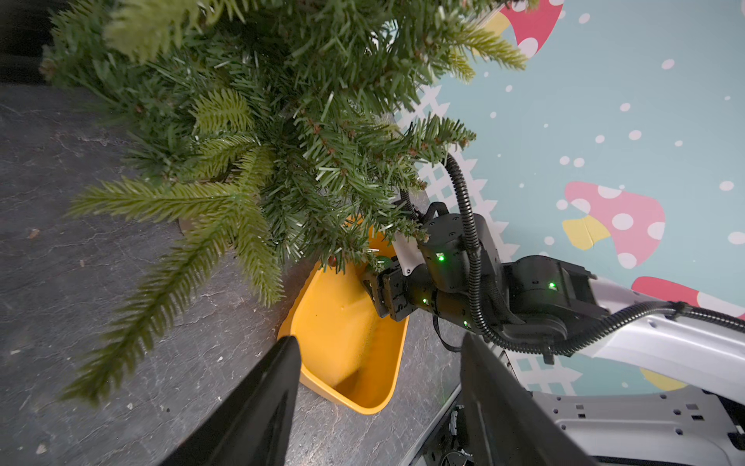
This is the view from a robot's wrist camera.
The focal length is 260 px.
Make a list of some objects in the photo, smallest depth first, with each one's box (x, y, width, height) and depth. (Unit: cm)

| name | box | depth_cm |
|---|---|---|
| green artificial christmas tree | [41, 0, 484, 403] | 20.4 |
| yellow plastic bin | [278, 235, 130, 180] | 38.3 |

